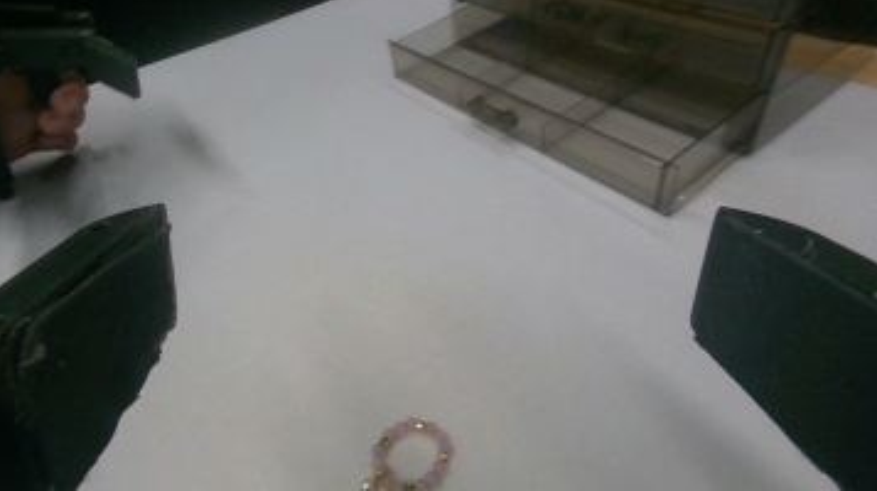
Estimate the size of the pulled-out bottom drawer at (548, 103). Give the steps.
Real size ≈ 22.1 cm
Edge pixels: (395, 57), (733, 159)
Apparent size = sqrt((733 - 395)^2 + (159 - 57)^2) = 353 px
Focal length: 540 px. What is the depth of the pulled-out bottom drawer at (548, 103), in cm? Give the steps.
Distance from the camera = focal length * real size / apparent size = 540 * 22.1 / 353 = 33.8 cm
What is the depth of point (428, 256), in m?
0.260
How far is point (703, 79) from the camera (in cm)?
27.8
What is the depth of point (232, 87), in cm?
44.2
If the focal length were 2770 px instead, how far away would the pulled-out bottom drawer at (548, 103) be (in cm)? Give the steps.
Distance from the camera = focal length * real size / apparent size = 2770 * 22.1 / 353 = 173.4 cm
